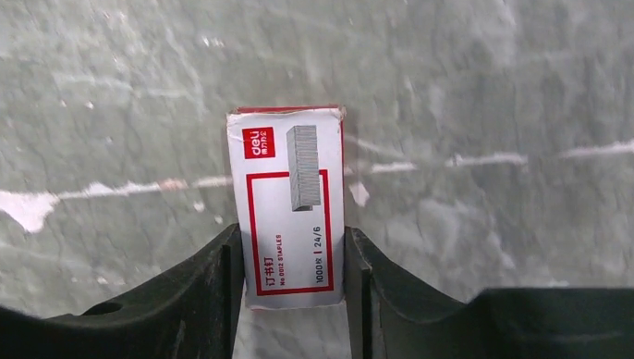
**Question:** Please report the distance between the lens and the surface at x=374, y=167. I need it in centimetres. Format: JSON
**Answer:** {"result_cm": 14.9}

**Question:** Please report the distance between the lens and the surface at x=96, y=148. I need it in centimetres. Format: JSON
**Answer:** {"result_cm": 14.4}

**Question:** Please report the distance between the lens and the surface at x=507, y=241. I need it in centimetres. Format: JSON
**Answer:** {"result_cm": 15.8}

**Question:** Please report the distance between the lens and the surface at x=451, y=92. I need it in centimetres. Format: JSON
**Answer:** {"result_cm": 14.4}

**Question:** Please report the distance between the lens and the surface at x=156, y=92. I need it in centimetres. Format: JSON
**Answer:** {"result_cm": 14.1}

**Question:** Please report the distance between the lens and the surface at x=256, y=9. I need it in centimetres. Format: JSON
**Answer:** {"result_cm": 13.6}

